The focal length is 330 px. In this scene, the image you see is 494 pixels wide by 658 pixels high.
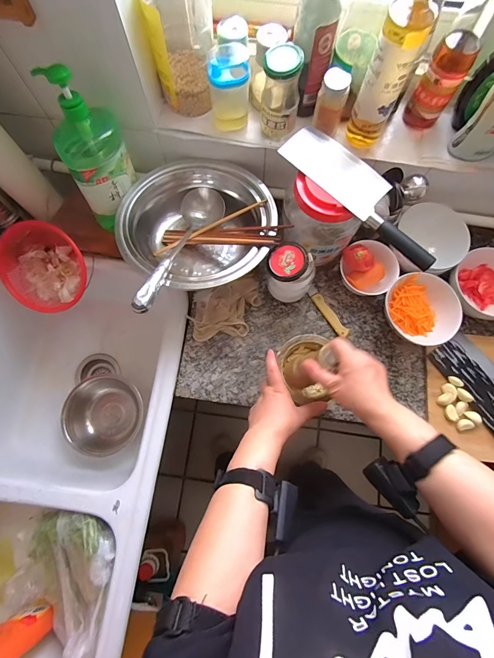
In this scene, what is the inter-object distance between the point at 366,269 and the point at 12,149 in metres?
0.66

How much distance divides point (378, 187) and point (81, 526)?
736 mm

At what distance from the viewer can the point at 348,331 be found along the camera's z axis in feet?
2.13

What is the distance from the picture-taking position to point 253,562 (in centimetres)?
32.7

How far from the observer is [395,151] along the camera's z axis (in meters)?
0.59

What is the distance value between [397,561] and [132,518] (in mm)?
426

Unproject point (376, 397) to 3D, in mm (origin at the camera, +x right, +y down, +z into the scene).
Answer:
(164, 87, 425)

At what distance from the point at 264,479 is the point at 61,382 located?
0.70 m

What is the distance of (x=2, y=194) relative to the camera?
620 millimetres

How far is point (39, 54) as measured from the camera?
0.52 metres

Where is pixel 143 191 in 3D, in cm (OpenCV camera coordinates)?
(-17.5, -23.2, 56.4)

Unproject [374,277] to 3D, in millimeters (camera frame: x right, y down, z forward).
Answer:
(245, -99, 643)

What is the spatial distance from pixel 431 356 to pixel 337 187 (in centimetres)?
36.4

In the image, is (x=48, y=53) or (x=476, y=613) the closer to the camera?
(x=476, y=613)

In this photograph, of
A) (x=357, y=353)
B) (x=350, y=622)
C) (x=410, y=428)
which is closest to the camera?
(x=350, y=622)

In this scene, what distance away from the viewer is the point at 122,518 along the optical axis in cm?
56.7

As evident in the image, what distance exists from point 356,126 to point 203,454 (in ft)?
3.91

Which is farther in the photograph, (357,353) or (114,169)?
(114,169)

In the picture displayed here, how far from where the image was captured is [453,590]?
0.28 m

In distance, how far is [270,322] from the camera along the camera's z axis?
26.21 inches

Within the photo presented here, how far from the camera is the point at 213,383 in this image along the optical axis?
2.071ft

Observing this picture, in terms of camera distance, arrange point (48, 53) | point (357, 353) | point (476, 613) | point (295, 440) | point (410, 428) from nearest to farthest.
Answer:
point (476, 613) < point (410, 428) < point (357, 353) < point (48, 53) < point (295, 440)

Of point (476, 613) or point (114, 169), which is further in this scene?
point (114, 169)
